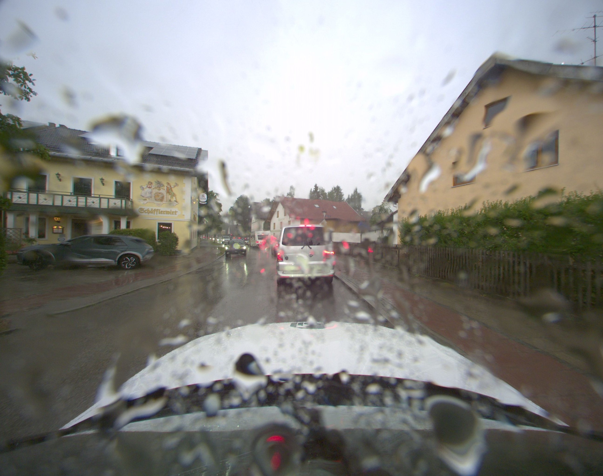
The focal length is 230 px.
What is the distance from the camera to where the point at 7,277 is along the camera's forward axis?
737 cm

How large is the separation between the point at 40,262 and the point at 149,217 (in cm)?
866

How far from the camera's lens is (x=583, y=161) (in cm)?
715

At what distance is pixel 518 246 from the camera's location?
4.84 m

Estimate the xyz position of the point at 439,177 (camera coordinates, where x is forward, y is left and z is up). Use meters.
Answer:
(11.80, -6.97, 3.03)

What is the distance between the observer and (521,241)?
4.75 m

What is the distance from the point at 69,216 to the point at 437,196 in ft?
77.6

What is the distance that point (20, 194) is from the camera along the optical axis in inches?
544

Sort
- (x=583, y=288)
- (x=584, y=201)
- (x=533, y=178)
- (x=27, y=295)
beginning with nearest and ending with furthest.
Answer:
(x=583, y=288), (x=584, y=201), (x=27, y=295), (x=533, y=178)

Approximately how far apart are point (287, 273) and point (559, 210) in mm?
5996

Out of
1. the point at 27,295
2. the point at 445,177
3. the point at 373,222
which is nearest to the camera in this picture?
the point at 27,295

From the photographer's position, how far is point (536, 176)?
8.22m

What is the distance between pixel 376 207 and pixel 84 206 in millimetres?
31750

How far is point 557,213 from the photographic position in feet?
13.4

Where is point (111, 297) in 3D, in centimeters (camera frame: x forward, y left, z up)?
(625, 537, -168)

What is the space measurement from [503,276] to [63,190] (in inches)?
943

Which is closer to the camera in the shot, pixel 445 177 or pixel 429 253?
pixel 429 253

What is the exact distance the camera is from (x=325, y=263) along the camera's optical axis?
6795 mm

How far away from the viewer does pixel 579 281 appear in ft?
12.9

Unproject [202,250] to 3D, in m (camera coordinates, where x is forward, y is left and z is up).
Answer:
(24.75, 11.38, -1.54)

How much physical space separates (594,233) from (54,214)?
2481cm

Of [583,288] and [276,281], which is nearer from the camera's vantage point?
[583,288]

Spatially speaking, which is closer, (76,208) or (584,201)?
(584,201)
